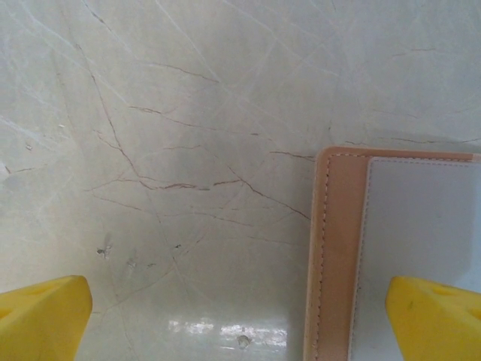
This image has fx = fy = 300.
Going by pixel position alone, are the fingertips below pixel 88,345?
no
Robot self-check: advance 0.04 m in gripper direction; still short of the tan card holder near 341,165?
no
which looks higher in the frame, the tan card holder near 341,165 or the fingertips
the tan card holder near 341,165
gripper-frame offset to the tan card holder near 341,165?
0.035 m to the right, 0.034 m up, 0.023 m forward
